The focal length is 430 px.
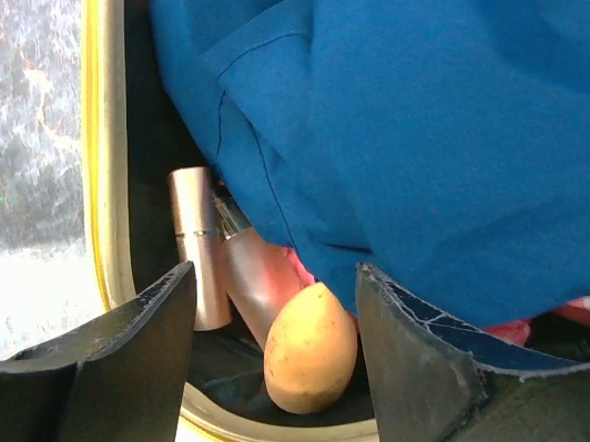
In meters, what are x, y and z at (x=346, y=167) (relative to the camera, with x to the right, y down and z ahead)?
(0.013, -0.014, 0.114)

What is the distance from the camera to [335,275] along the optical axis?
16.6cm

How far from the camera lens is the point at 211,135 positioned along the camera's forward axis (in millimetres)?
214

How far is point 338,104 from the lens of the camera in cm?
11.6

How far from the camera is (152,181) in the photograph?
216 millimetres

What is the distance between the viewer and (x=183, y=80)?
8.55 inches

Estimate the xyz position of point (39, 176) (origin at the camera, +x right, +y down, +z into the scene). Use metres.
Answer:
(-0.206, -0.036, 0.341)

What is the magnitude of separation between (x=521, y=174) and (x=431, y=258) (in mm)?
29

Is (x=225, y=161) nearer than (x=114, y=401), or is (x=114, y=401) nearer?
(x=114, y=401)

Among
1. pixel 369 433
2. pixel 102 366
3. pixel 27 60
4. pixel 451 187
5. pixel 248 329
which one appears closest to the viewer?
pixel 102 366

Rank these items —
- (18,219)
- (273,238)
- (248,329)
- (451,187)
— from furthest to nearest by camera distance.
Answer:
(18,219) → (248,329) → (273,238) → (451,187)

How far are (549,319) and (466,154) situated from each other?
0.435ft

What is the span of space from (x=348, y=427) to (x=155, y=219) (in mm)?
130

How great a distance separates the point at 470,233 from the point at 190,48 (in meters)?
0.16

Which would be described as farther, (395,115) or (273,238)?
(273,238)

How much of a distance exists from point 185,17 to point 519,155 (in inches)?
6.29

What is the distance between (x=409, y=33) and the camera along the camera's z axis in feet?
0.37

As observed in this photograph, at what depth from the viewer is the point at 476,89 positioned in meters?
0.10

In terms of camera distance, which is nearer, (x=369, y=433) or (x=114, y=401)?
(x=114, y=401)

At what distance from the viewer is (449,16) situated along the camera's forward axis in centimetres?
11.0

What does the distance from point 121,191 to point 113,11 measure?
0.307 ft

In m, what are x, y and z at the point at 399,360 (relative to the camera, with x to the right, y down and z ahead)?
(0.023, 0.031, 0.097)

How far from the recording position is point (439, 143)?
10.3cm
